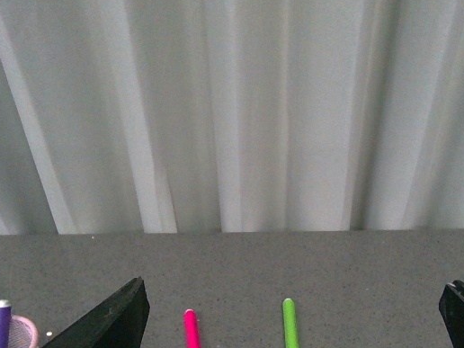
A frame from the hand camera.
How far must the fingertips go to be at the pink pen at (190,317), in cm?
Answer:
38.5 centimeters
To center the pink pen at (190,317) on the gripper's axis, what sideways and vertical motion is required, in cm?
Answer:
left: 9.7 centimeters / down: 27.7 centimeters
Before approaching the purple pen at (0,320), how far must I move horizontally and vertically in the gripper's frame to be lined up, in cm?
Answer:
left: 21.7 centimeters / down: 15.1 centimeters
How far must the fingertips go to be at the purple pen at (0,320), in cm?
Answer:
29.3 centimeters
